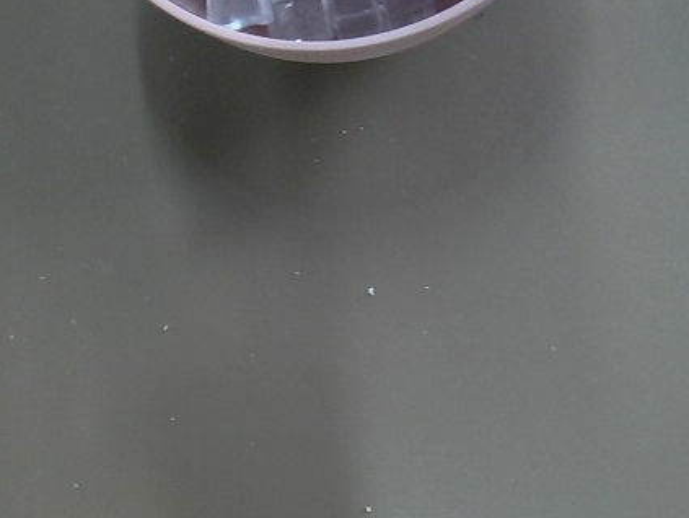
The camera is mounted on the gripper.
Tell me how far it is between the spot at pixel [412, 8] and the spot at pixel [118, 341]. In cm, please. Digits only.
20.0
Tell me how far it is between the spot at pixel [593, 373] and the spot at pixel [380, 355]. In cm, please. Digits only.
9.4
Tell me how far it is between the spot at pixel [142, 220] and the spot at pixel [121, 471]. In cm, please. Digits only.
12.1
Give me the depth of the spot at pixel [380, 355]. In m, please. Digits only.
0.346
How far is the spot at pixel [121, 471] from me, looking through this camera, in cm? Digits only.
35.3
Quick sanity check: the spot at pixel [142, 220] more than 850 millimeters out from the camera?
No.
